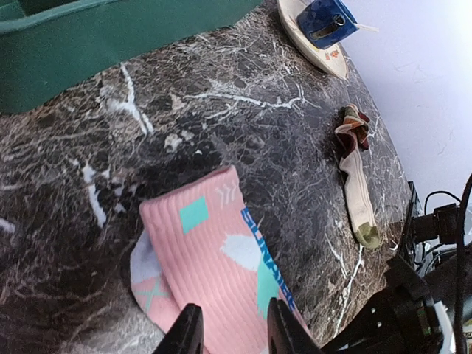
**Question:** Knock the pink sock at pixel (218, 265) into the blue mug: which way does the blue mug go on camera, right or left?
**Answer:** Right

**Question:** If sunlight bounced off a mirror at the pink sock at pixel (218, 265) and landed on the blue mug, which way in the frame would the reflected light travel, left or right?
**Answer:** Right

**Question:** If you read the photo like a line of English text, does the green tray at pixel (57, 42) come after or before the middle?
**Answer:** Before

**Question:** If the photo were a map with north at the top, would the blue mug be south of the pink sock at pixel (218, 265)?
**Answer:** No

